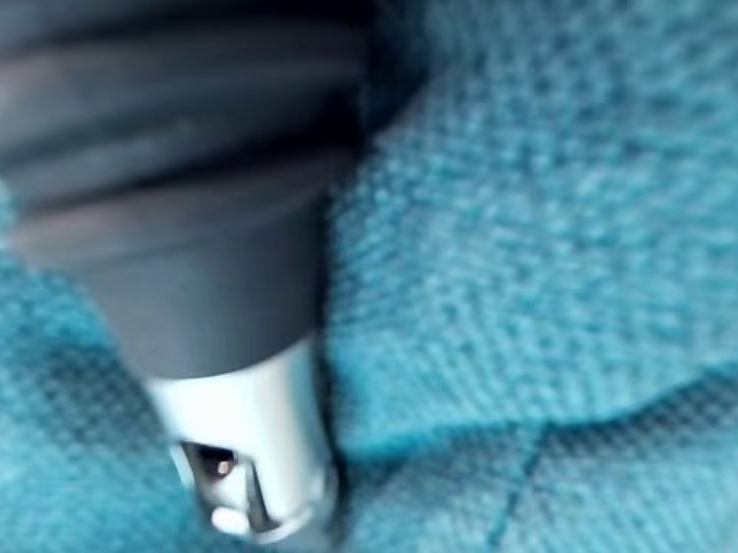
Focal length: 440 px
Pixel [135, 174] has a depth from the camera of 4.7 centimeters.
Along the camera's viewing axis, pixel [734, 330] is 5.5 centimeters out.
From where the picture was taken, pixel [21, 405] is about 6.0 centimeters away.
